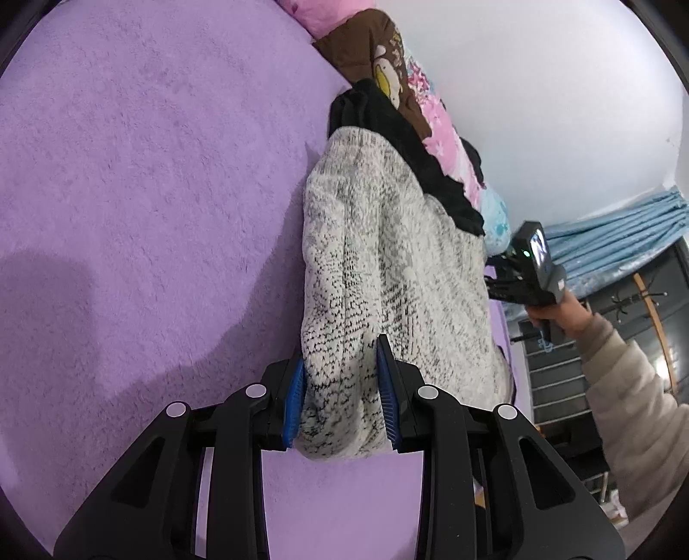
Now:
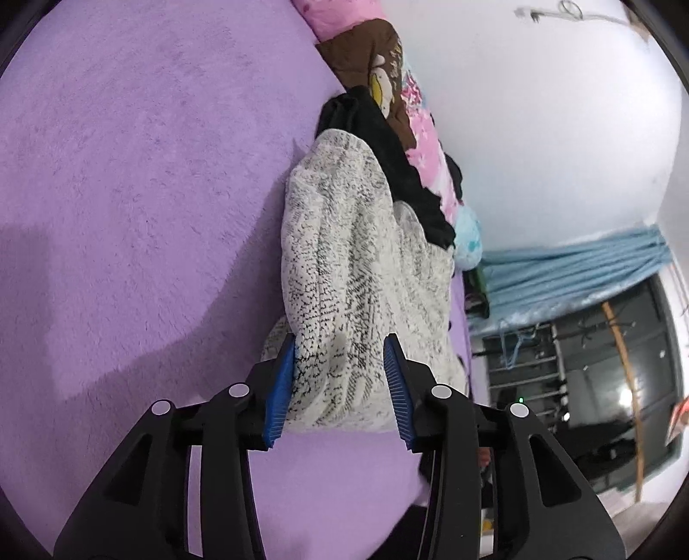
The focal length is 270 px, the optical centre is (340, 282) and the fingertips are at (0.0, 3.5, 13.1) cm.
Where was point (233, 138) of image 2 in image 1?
[237, 152]
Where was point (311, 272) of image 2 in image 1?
[337, 284]
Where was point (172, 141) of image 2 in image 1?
[169, 166]
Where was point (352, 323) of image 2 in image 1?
[392, 336]
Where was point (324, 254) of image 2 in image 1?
[351, 264]
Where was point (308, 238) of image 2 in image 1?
[332, 249]
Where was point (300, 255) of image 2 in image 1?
[325, 266]
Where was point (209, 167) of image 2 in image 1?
[215, 188]
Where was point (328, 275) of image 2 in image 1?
[357, 286]
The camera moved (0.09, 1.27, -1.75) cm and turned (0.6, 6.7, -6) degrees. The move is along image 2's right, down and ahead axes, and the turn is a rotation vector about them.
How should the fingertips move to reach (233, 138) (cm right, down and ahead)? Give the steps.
Same point in image 1: (237, 152)
Lens distortion: too large to triangulate
Depth ≈ 17.9 cm
Right of the camera ≈ -8.5 cm
Down from the camera ≈ -11.4 cm
From the fingertips = (right, down, depth) - fingertips = (-8.5, -11.4, 17.9) - (0.0, 3.5, 13.1) = (-8.5, -14.9, 4.8) cm
Between the fingers? no
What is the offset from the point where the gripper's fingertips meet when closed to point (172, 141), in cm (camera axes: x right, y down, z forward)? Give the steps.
Same point in image 1: (169, 166)
Lens distortion: too large to triangulate
Depth ≈ 12.6 cm
Right of the camera ≈ -10.5 cm
Down from the camera ≈ -8.8 cm
From the fingertips = (right, down, depth) - fingertips = (-10.5, -8.8, 12.6) - (0.0, 3.5, 13.1) = (-10.5, -12.3, -0.5) cm
Between the fingers? no
